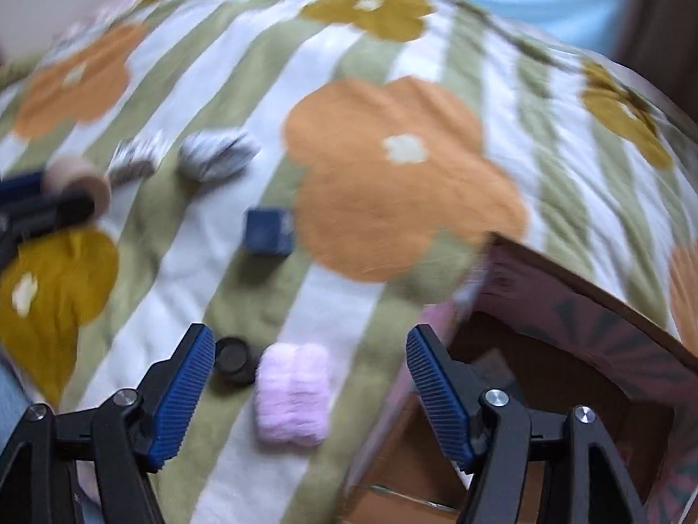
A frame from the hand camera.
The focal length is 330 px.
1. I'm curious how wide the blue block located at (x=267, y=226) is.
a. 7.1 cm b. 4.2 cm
b. 4.2 cm
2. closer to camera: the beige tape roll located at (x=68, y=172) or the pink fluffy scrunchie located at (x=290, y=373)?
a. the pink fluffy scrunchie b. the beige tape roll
b. the beige tape roll
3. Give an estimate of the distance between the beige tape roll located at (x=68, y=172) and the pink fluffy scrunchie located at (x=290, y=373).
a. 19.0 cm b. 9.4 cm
a. 19.0 cm
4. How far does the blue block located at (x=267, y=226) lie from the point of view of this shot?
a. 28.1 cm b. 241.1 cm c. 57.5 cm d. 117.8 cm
a. 28.1 cm
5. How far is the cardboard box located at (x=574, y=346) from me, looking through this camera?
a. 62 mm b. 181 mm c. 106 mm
b. 181 mm
